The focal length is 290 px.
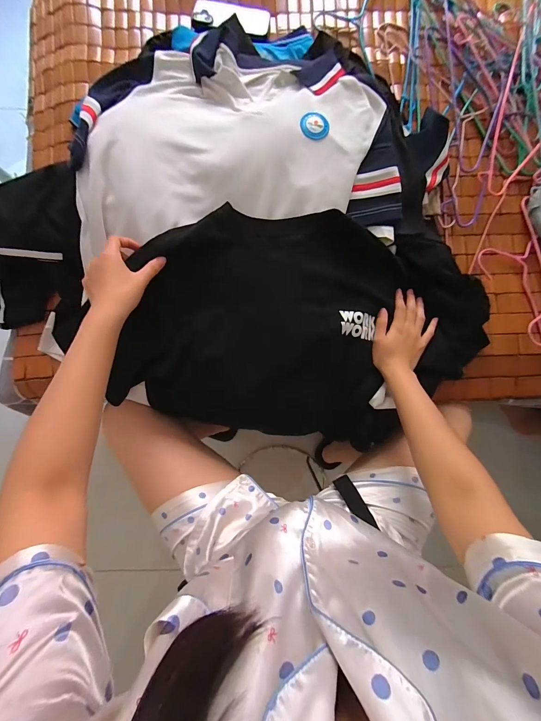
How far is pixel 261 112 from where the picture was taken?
493mm

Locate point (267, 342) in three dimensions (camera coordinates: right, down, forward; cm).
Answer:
(-0.5, -3.1, 50.7)

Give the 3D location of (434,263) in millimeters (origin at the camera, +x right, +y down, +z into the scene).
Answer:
(298, -177, 535)

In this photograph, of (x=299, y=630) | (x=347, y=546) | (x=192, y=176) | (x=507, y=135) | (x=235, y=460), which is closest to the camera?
(x=299, y=630)

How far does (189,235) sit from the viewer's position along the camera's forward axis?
46.1 cm

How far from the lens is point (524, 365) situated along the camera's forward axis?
572mm

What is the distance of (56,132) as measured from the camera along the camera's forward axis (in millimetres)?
568

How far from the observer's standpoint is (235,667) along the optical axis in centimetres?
19.7

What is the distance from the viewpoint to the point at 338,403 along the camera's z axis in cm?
51.2

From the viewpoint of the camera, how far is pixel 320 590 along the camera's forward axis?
0.252 m

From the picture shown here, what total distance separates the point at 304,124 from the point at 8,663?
0.677 m

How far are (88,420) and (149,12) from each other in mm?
824

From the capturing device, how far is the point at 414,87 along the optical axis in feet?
1.903

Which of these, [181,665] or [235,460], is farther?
[235,460]

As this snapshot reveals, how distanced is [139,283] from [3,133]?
134.5 centimetres

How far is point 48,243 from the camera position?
50.0 cm

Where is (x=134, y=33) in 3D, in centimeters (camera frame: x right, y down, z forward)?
(-27.6, -66.5, 59.7)

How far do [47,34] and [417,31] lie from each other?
73.7 centimetres

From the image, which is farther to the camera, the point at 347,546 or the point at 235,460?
the point at 235,460

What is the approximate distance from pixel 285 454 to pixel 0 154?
4.860 feet

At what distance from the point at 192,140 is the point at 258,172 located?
0.113m

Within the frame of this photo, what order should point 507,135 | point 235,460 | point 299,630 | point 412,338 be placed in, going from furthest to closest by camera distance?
point 235,460
point 507,135
point 412,338
point 299,630

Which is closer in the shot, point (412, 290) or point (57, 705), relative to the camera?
point (57, 705)
